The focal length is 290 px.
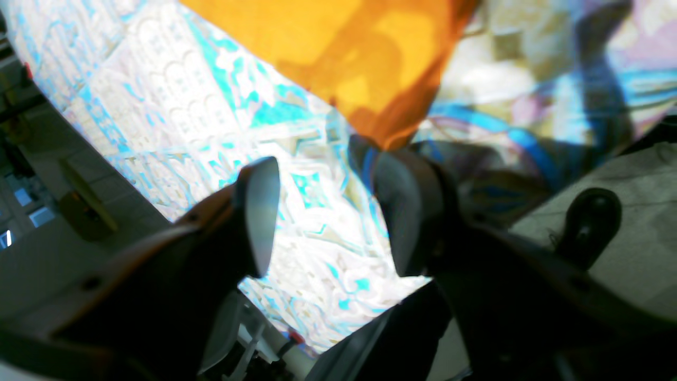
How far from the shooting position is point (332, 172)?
0.164 metres

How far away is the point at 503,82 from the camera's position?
0.089 meters

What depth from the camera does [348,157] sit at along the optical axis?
149mm

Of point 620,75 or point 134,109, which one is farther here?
point 134,109

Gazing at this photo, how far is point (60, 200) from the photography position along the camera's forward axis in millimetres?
1534

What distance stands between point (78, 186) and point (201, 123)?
1841 mm

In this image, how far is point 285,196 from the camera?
0.208 m

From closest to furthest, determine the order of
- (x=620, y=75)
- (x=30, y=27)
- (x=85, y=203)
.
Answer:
1. (x=620, y=75)
2. (x=30, y=27)
3. (x=85, y=203)

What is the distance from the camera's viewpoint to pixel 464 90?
0.319 feet

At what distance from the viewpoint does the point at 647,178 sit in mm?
690

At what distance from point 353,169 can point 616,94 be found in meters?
0.103

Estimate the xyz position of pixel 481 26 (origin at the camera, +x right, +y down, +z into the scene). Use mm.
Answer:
(41, -49, 85)

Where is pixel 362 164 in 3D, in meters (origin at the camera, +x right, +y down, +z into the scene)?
(0.009, -0.015, 0.146)

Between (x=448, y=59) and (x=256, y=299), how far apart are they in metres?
0.393

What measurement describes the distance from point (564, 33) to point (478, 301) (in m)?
0.074

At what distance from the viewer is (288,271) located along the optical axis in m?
0.281

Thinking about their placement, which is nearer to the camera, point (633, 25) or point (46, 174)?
point (633, 25)

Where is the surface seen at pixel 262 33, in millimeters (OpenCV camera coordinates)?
(-38, -75, 134)

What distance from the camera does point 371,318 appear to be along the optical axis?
0.753ft

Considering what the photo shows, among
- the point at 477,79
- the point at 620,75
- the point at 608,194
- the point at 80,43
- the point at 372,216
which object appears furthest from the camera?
the point at 608,194

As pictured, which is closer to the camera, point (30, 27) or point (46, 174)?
point (30, 27)

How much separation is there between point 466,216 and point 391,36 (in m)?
0.067

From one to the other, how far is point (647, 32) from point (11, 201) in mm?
2843
